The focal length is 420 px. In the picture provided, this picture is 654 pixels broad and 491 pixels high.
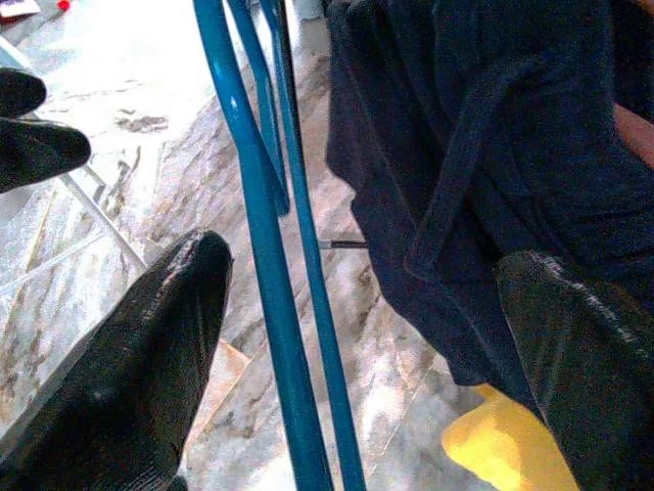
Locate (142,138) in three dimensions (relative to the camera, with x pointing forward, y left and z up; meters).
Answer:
(1.142, 0.511, 0.286)

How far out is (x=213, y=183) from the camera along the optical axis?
3.388 ft

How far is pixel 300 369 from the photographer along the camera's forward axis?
3.95 inches

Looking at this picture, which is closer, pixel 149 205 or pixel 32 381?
pixel 32 381

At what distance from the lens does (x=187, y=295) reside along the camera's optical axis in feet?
0.241

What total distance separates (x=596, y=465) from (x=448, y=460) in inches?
28.08

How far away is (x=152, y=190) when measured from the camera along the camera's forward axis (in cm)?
104.5

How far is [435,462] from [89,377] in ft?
2.455

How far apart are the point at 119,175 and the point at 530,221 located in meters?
1.116

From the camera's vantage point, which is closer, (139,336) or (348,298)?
(139,336)

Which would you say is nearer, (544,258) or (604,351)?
(604,351)

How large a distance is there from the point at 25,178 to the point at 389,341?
71.0 centimetres

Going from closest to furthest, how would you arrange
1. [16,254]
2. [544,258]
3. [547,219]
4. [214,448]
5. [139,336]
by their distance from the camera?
[139,336], [544,258], [547,219], [214,448], [16,254]

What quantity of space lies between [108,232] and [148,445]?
85.8 cm

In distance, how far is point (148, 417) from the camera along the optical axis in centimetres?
6.2

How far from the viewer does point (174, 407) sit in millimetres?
69

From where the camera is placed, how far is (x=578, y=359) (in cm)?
7.1

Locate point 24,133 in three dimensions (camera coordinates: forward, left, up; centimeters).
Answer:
(15.3, 11.2, 4.0)

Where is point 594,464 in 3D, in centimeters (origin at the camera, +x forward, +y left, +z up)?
(6.9, -4.4, -3.7)

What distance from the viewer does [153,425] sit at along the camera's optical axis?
6.3 cm

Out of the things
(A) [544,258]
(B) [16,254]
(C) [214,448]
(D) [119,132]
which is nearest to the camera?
(A) [544,258]

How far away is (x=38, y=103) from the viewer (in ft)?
0.676

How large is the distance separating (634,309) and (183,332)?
0.246ft
